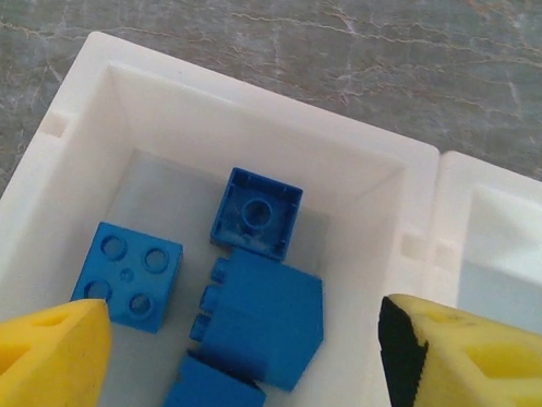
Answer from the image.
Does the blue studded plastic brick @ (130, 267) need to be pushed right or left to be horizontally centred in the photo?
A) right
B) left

A)

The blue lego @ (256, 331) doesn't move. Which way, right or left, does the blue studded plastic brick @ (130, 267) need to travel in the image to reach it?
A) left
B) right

B)

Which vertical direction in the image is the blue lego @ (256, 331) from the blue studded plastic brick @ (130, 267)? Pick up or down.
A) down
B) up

A)

